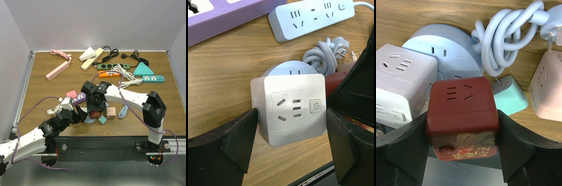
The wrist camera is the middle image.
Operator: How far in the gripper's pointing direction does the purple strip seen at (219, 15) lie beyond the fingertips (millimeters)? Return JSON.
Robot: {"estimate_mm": 72}
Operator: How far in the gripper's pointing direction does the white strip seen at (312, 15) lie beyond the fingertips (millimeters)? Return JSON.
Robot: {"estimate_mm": 150}
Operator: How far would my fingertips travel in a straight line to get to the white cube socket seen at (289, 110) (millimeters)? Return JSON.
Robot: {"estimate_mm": 24}
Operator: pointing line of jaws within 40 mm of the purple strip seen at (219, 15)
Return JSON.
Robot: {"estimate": false}
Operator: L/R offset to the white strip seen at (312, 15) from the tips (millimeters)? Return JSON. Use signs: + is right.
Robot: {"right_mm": 29}
